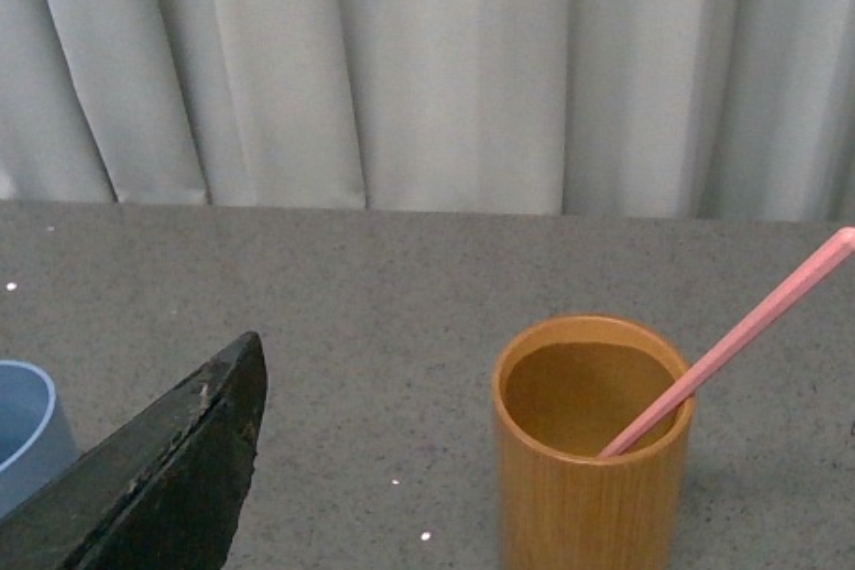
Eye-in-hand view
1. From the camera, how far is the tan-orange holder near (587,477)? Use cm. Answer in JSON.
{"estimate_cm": 27.8}
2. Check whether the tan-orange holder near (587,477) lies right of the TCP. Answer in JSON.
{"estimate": true}
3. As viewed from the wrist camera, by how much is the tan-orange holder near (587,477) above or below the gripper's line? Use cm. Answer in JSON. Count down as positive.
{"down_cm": 16.4}
